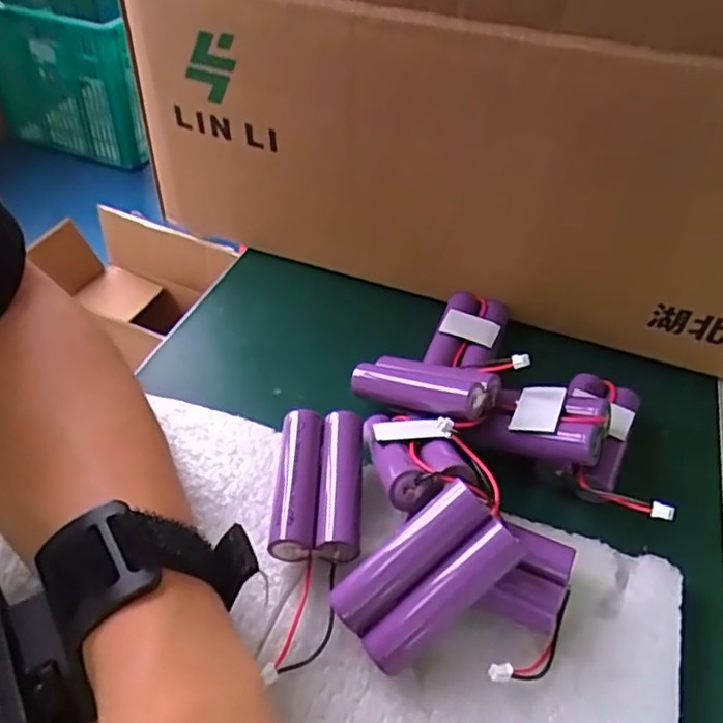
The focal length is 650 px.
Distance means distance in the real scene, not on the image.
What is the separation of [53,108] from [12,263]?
178.9cm

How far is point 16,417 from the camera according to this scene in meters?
0.246

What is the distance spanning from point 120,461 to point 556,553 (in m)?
0.169

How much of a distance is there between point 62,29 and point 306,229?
1.549 metres

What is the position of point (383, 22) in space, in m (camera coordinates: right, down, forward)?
(0.010, -0.154, 0.296)

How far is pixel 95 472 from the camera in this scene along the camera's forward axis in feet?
0.749

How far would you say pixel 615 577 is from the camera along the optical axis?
10.51 inches

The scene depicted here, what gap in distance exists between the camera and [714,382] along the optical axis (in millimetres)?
370

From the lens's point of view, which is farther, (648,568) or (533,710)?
(648,568)

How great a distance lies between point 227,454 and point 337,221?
233 millimetres

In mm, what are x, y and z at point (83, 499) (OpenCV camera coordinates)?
(-93, 46, 218)

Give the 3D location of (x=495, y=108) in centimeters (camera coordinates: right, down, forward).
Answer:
(6.7, -12.7, 32.6)

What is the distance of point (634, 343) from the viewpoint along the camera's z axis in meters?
0.372

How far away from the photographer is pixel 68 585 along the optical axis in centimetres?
19.7

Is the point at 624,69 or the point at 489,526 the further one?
the point at 624,69

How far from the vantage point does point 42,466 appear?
22.8 cm

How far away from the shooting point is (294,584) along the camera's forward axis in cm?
25.7

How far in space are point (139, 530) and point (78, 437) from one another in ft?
0.190

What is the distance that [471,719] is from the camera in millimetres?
227

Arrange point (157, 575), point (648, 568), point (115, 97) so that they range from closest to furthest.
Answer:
point (157, 575) → point (648, 568) → point (115, 97)

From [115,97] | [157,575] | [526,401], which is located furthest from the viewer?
[115,97]

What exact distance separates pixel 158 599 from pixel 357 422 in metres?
0.129

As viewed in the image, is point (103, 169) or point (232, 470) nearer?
point (232, 470)
